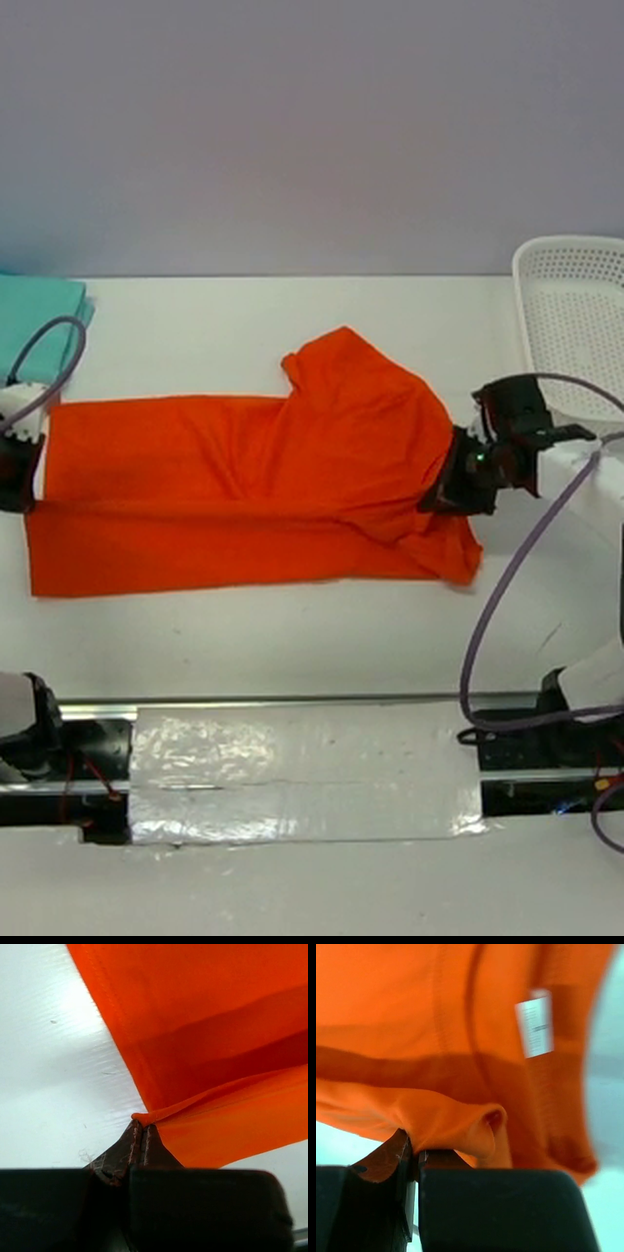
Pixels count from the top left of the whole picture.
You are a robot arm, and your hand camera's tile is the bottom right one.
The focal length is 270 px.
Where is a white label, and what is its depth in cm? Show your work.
Position in the image: (535, 1025)
Edges: (533, 991), (536, 1056)
Span in pixels = sqrt((536 - 533)**2 + (1056 - 991)**2) = 65 px
Physical span ~ 3.1 cm
Depth = focal length * physical span / span in pixels = 270 * 3.1 / 65 = 12.9 cm
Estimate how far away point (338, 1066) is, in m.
0.239
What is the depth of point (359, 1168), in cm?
7.5
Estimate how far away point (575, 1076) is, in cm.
14.1
